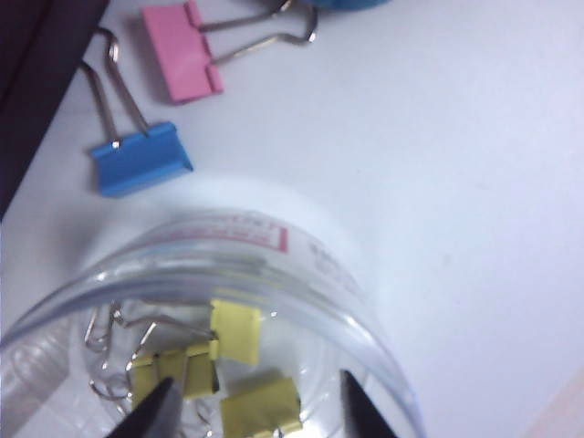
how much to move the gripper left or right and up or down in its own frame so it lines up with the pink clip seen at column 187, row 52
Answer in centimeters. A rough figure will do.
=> Move the gripper 2 cm left and 6 cm up.
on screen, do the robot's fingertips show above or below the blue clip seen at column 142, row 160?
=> In the frame, the robot's fingertips are below the blue clip seen at column 142, row 160.
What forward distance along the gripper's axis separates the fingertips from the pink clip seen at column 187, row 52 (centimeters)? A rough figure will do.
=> Still 6 cm.
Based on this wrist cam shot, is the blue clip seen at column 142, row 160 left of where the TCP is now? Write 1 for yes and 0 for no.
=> 1
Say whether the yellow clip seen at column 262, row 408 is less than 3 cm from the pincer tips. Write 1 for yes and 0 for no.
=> 0
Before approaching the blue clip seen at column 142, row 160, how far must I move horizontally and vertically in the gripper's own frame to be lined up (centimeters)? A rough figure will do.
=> It's 4 cm left and 4 cm up.
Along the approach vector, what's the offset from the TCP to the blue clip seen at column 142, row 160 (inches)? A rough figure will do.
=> 2 in more.
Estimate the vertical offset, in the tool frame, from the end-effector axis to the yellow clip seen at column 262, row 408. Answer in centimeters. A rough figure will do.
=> Move the gripper 4 cm down.
